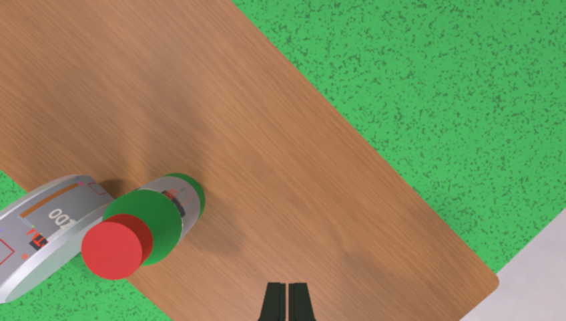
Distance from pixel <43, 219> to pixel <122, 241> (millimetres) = 59
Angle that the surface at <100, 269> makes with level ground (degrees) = 0
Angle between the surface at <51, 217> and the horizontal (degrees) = 52
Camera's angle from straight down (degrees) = 8
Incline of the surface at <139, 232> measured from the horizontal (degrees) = 90
